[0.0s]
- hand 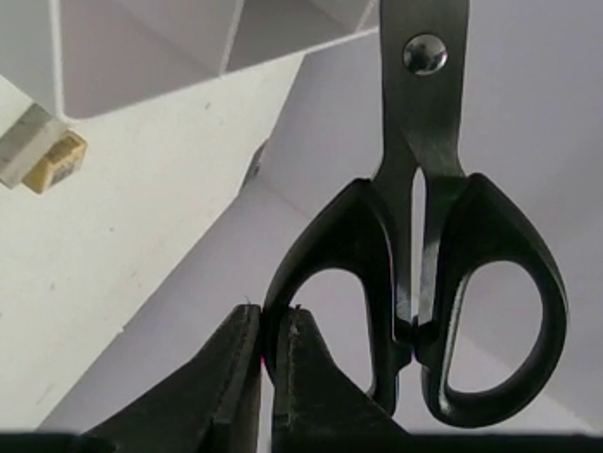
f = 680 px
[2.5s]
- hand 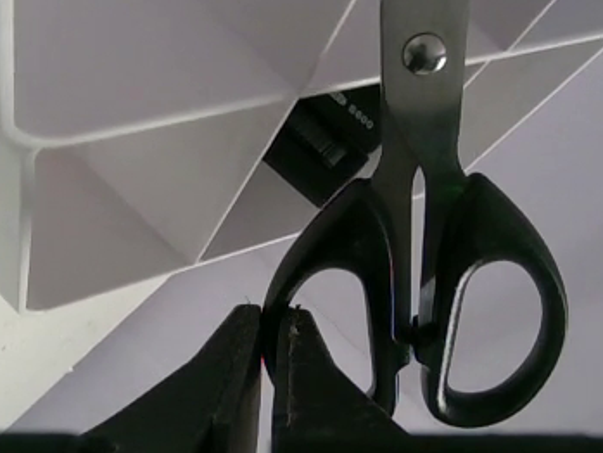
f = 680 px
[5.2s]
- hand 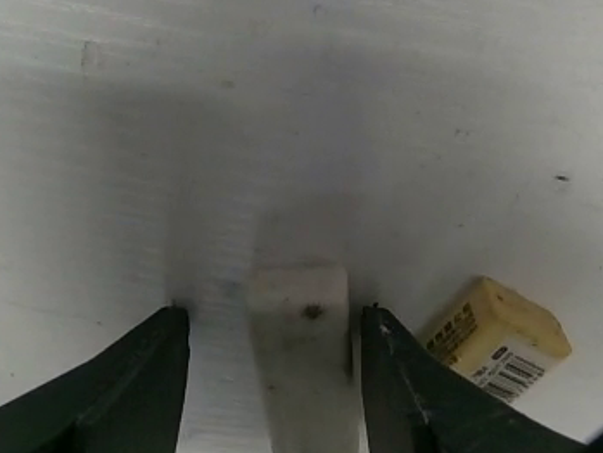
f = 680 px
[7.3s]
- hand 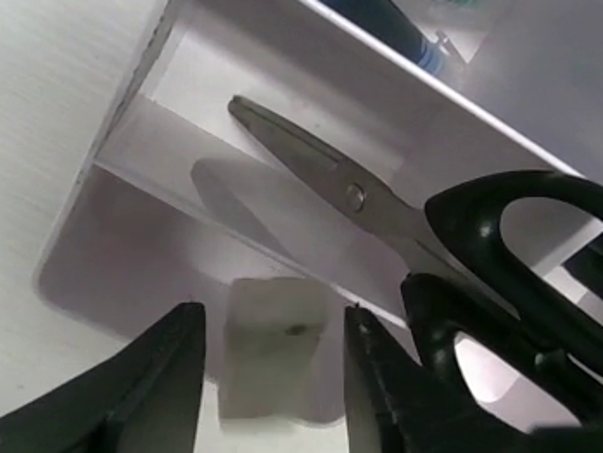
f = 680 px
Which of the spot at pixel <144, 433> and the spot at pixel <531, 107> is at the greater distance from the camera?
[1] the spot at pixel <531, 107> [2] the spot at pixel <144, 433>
[1] the spot at pixel <531, 107>
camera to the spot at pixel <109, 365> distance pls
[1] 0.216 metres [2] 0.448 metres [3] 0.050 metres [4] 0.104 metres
[4] 0.104 metres
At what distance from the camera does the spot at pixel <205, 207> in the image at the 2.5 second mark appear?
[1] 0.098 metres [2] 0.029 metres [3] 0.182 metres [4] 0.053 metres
[3] 0.182 metres
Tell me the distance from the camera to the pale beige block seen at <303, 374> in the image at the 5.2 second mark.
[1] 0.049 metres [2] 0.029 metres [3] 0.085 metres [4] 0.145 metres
[4] 0.145 metres
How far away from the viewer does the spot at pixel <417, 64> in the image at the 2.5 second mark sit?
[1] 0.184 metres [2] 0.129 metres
[2] 0.129 metres
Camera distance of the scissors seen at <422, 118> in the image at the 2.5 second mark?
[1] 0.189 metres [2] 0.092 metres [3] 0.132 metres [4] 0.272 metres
[3] 0.132 metres
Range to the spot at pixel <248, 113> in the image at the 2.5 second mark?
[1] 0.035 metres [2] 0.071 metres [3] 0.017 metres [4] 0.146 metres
[4] 0.146 metres
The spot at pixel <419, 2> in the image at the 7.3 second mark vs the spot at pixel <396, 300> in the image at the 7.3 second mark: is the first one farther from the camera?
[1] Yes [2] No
[1] Yes
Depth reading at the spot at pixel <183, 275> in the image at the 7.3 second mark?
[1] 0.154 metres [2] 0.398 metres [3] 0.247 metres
[3] 0.247 metres
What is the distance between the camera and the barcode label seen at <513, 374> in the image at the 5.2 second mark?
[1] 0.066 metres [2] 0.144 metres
[2] 0.144 metres
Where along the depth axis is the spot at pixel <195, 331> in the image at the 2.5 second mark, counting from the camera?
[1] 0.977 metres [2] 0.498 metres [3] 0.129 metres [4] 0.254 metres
[1] 0.977 metres
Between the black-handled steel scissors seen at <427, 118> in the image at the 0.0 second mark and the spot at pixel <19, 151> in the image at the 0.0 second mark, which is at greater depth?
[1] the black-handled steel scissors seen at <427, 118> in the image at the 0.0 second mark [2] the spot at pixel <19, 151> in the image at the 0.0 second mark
[2] the spot at pixel <19, 151> in the image at the 0.0 second mark
